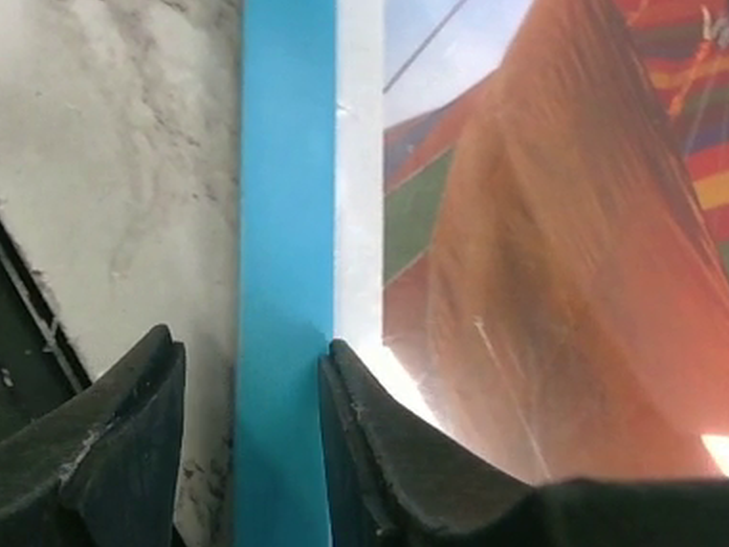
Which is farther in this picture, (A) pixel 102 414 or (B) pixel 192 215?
(B) pixel 192 215

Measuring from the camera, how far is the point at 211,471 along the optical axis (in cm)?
16.7

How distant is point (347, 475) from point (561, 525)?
61mm

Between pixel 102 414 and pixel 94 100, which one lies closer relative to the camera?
pixel 102 414

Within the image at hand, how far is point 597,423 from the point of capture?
0.569 ft

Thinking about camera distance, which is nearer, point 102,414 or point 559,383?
point 102,414

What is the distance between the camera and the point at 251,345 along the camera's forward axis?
15.0 centimetres

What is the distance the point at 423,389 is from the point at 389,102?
0.207ft

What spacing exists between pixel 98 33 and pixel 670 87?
13.3cm

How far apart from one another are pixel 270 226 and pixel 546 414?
74mm

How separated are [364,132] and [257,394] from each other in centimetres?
6.1

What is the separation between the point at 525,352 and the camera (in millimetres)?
171

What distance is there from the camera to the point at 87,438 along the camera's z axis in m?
0.090

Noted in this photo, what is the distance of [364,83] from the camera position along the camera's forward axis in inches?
6.50

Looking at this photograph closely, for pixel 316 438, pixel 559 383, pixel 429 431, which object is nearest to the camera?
pixel 429 431

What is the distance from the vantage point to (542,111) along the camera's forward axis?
17.4 cm

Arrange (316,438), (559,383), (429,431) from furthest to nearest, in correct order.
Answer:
(559,383) → (316,438) → (429,431)

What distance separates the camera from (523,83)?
0.569 ft

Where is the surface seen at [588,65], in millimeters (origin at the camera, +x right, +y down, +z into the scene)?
(51, -48, 177)

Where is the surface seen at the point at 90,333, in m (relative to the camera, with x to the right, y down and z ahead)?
(-0.061, 0.014, 0.163)

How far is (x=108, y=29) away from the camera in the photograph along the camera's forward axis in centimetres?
16.6

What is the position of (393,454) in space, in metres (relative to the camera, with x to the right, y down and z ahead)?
(0.003, 0.021, 0.088)

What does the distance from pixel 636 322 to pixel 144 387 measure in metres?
0.114
